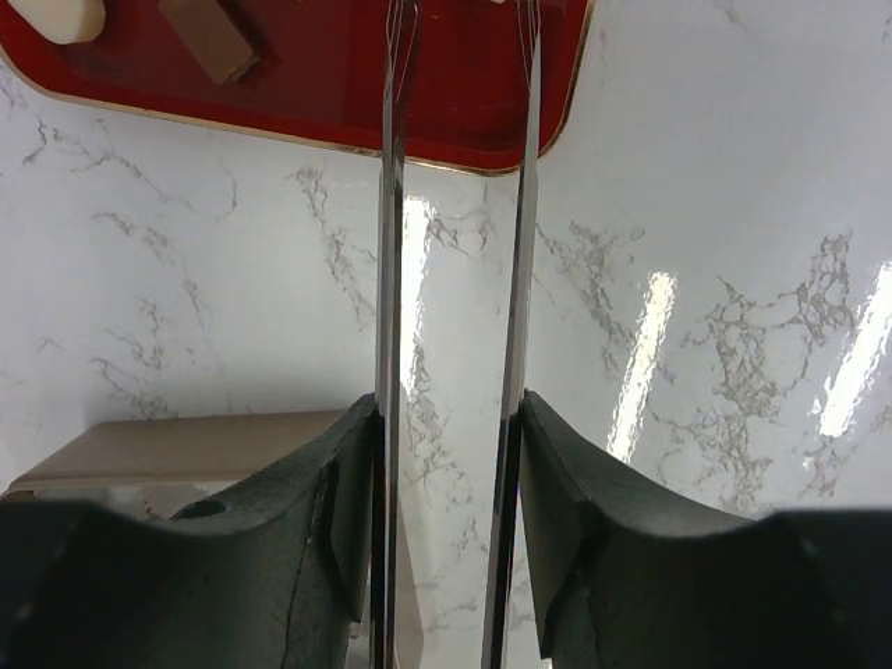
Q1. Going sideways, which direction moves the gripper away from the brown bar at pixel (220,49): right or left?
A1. Right.

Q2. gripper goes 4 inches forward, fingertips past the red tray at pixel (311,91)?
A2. No.

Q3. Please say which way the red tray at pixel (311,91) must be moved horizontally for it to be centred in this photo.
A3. Right.

